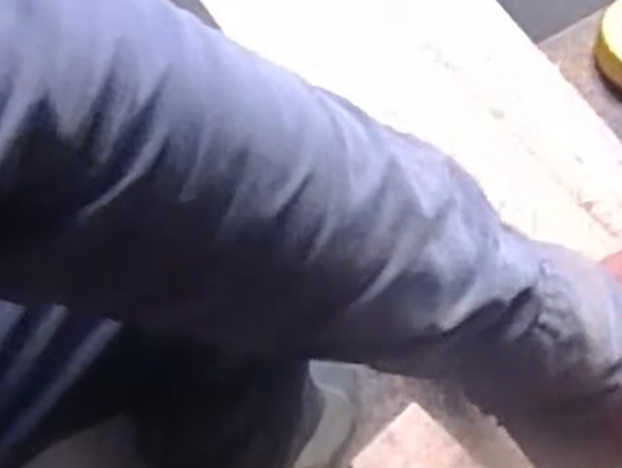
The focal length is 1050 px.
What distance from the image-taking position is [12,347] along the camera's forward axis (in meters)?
0.479

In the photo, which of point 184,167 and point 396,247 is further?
point 396,247

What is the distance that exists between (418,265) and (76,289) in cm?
11.1

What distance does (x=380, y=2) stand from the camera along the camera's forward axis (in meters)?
0.555

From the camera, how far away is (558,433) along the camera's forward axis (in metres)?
0.428

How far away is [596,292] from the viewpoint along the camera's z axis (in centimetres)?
40.1

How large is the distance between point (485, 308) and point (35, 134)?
169 mm

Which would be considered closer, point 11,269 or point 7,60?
point 7,60

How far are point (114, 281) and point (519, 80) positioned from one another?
269 millimetres

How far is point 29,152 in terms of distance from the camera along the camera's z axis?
27.3cm

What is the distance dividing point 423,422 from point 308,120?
25.54 inches

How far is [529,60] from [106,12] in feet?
0.947

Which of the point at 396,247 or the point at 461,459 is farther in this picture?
the point at 461,459

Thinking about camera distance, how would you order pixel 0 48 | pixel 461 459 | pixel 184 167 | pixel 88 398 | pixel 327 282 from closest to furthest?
1. pixel 0 48
2. pixel 184 167
3. pixel 327 282
4. pixel 88 398
5. pixel 461 459

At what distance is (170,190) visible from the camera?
29.9 cm

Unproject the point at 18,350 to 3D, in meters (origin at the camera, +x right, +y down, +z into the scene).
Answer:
(-0.133, 0.053, 0.477)

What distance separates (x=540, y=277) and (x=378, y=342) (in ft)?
0.206

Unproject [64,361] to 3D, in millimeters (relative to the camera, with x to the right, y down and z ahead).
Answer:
(-112, 58, 478)

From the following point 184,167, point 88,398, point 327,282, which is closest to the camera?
point 184,167

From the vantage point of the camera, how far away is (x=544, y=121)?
509 mm

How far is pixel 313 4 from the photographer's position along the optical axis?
569 mm

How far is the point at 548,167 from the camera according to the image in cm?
49.9

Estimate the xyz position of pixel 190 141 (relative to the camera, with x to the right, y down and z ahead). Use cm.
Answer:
(-3.4, -2.6, 29.5)
